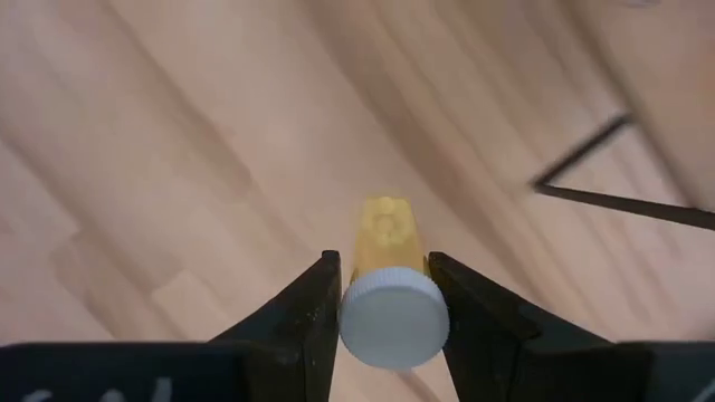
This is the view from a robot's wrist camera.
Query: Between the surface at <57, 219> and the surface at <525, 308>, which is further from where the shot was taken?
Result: the surface at <57, 219>
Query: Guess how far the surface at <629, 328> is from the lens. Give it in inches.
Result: 13.1 in
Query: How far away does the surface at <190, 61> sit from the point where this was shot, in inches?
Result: 11.1 in
